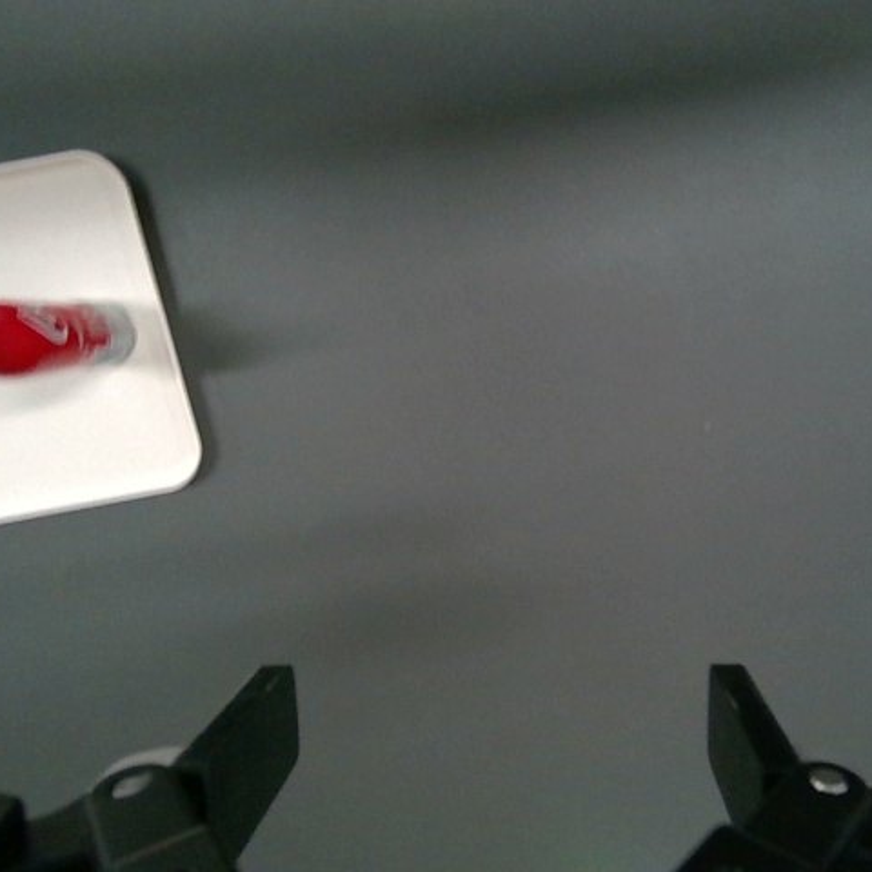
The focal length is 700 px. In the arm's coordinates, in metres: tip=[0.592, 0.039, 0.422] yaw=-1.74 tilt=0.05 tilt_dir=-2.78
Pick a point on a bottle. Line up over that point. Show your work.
Bottle: pixel (31, 342)
Where the gripper would land: (516, 414)
Gap right in the image ≈ -0.295 m
Gap up in the image ≈ 0.070 m
Image right, in the arm's axes = (cos(yaw), sin(yaw)) = (cos(-1.74), sin(-1.74)) = (-0.168, -0.986)
Image up, in the arm's axes = (-sin(yaw), cos(yaw)) = (0.986, -0.168)
Move = gap right × image right + gap up × image up = -0.295 × (-0.168, -0.986) + 0.070 × (0.986, -0.168) = (0.119, 0.279) m
New position = tip + move = (0.592, 0.039) + (0.119, 0.279) = (0.711, 0.318) m
Length of the move = √(0.119² + 0.279²) = 0.303 m
Lined up before the move (within 0.02 m)? 0.303 ≥ 0.02, so no
